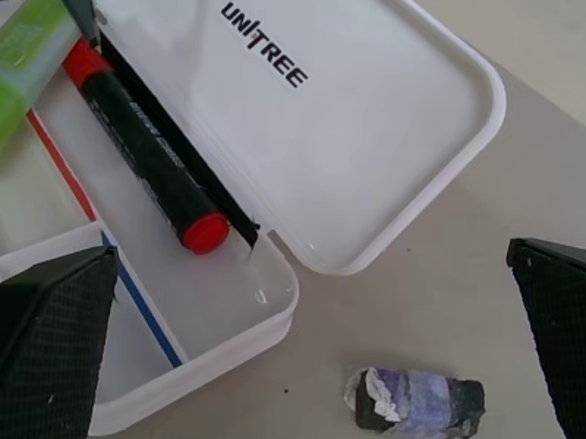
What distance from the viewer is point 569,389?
8.5 cm

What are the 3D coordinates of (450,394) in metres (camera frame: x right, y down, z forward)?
(0.048, 0.054, 0.178)

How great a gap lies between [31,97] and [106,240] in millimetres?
66

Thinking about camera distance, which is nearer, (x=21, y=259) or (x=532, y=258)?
(x=532, y=258)

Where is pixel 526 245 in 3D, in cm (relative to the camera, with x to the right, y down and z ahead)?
(4.0, 0.4, 10.1)

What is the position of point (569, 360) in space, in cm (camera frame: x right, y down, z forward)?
(4.0, 2.1, 8.5)

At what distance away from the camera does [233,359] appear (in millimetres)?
178

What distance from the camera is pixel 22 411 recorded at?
0.064m

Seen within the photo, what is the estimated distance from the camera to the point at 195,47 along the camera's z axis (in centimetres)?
22.7

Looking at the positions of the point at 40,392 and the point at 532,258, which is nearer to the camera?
the point at 40,392

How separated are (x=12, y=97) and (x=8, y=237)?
51 millimetres

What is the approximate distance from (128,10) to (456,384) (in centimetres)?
19.9

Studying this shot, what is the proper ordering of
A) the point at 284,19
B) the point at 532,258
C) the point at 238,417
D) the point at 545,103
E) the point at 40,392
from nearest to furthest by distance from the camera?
the point at 40,392, the point at 532,258, the point at 238,417, the point at 284,19, the point at 545,103

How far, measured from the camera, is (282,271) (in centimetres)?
19.5

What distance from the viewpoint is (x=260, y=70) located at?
0.687ft

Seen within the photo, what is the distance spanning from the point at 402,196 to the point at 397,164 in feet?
0.033

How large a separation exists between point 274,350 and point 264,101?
8.7 cm

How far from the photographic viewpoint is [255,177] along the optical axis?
0.206 m

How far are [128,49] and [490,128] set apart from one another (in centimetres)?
15.6

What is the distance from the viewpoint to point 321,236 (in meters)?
0.189

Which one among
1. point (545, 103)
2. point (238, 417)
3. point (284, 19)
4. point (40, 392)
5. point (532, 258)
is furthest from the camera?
point (545, 103)

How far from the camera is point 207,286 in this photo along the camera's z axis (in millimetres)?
198

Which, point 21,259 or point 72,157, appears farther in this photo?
point 72,157
